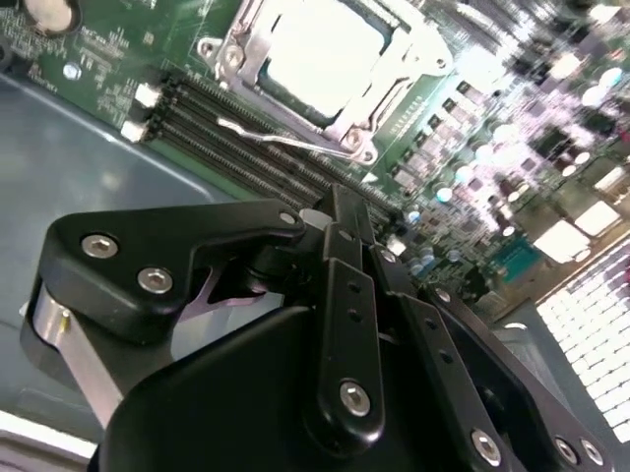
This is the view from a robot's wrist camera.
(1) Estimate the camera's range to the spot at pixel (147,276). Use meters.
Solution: Along the camera's viewing axis, the spot at pixel (147,276) is 0.072 m out.
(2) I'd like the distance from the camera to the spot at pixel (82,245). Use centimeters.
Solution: Looking through the camera, the spot at pixel (82,245) is about 7.1 cm away.
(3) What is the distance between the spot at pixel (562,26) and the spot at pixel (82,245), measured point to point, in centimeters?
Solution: Measured in 3D, the distance from the spot at pixel (562,26) to the spot at pixel (82,245) is 20.1 cm.
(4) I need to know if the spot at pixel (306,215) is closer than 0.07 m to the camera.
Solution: nope
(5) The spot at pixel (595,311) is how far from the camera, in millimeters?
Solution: The depth of the spot at pixel (595,311) is 183 mm.
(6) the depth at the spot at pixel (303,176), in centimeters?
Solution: The distance from the camera to the spot at pixel (303,176) is 21.7 cm.
